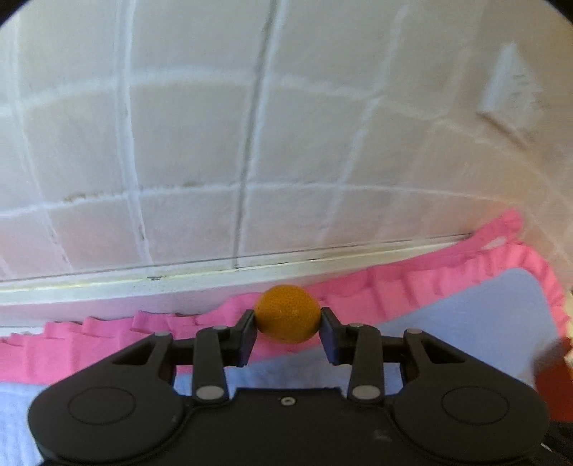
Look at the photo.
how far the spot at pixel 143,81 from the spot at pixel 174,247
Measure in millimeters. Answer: 126
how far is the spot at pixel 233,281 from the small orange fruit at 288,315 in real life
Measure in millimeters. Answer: 103
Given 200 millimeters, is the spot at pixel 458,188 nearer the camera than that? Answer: nope
